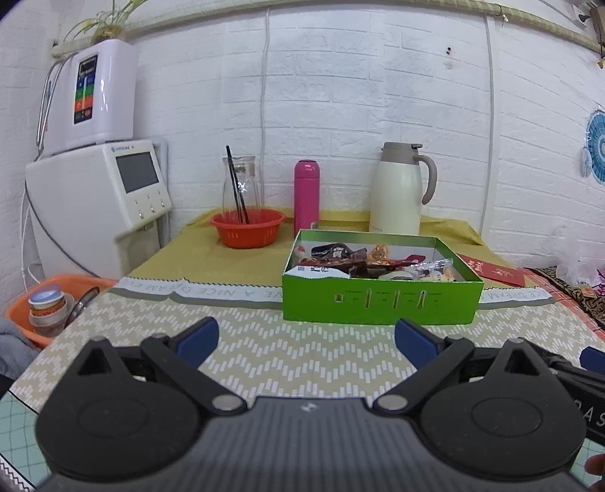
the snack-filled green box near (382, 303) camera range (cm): 36
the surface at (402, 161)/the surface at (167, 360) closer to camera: surface at (167, 360)
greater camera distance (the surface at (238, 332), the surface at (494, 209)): surface at (494, 209)
